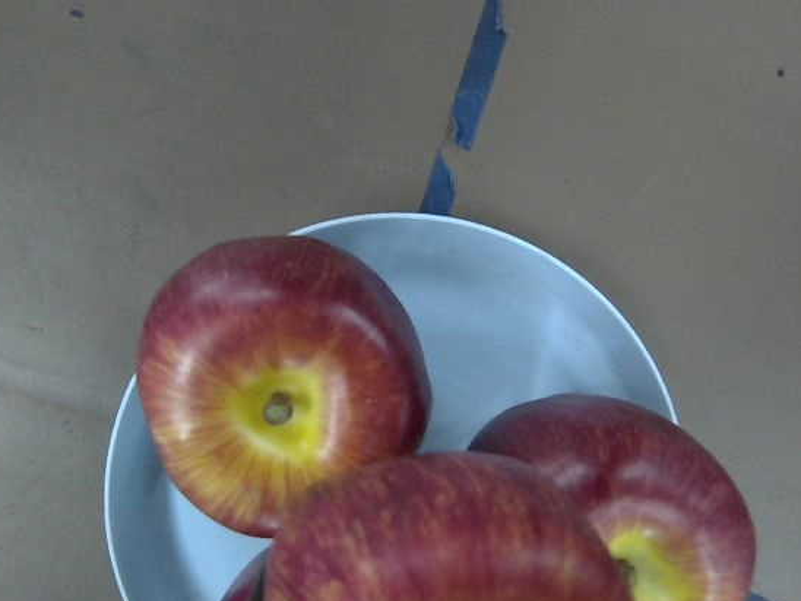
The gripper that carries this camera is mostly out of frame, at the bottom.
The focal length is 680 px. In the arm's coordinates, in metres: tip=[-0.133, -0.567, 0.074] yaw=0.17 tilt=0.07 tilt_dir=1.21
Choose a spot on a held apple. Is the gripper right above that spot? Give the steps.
Held apple: pixel (453, 585)
Spot straight below the gripper: (409, 512)
Offset right in the image ≈ -0.001 m
Offset up in the image ≈ 0.024 m (as if seen from straight overhead; perspective puts the point's pixel below the landing spot)
Image right, in the arm's axes = (cos(yaw), sin(yaw)) = (cos(0.17), sin(0.17)) = (0.986, 0.169)
Image up, in the arm's axes = (-sin(yaw), cos(yaw)) = (-0.169, 0.986)
Move = offset right × image right + offset up × image up = -0.001 × (0.986, 0.169) + 0.024 × (-0.169, 0.986) = (-0.005, 0.023) m
Target = tip + move = (-0.133, -0.567) + (-0.005, 0.023) = (-0.138, -0.544) m
Length of the move = √((-0.005)² + 0.023²) = 0.024 m
Lined up (within 0.02 m)? 0.024 ≥ 0.02, so no
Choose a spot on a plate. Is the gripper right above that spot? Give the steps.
Plate: pixel (525, 313)
Spot straight below the gripper: (409, 512)
Offset right in the image ≈ 0.037 m
Offset up in the image ≈ 0.068 m
Image right, in the arm's axes = (cos(yaw), sin(yaw)) = (cos(0.17), sin(0.17)) = (0.986, 0.169)
Image up, in the arm's axes = (-sin(yaw), cos(yaw)) = (-0.169, 0.986)
Move = offset right × image right + offset up × image up = 0.037 × (0.986, 0.169) + 0.068 × (-0.169, 0.986) = (0.025, 0.073) m
Target = tip + move = (-0.133, -0.567) + (0.025, 0.073) = (-0.108, -0.494) m
Length of the move = √(0.025² + 0.073²) = 0.077 m
Lined up (within 0.02 m)? 0.077 ≥ 0.02, so no
